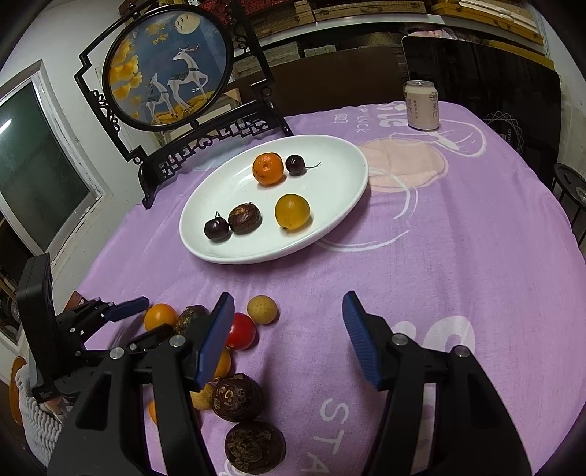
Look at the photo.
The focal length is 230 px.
Operator: I'm curious how wide the small orange at pixel column 267, row 167 is.
Robot: around 4.3cm
Operator: What's the straight distance from the drink can at pixel column 420, row 93 over to the small orange at pixel column 267, row 167?
Robot: around 29.6cm
Operator: Camera-to-dark brown fruit at pixel column 238, row 399 range?
Robot: around 12.6cm
Operator: camera to the drink can distance pls
Robot: around 27.8cm
